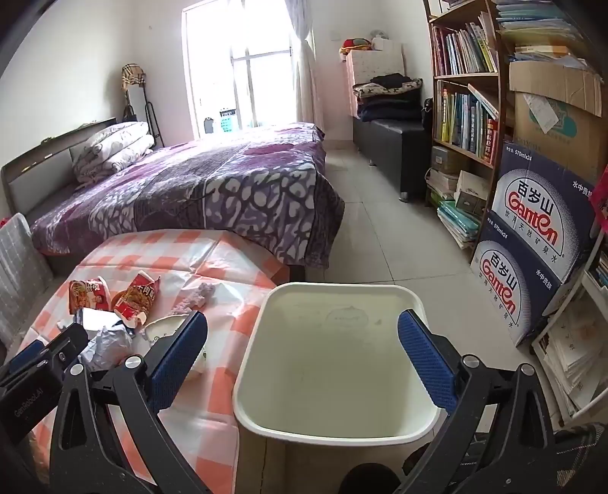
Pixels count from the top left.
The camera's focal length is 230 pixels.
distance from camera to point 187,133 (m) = 2.277
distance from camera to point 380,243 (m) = 0.851
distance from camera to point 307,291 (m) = 0.357
